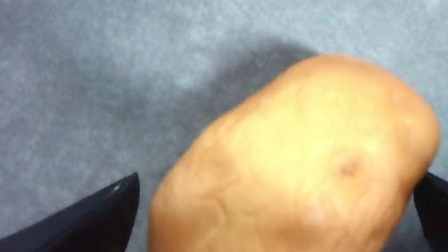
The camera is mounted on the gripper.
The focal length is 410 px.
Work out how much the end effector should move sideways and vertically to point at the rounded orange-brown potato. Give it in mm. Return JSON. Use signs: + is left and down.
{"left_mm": -4, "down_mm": -15}
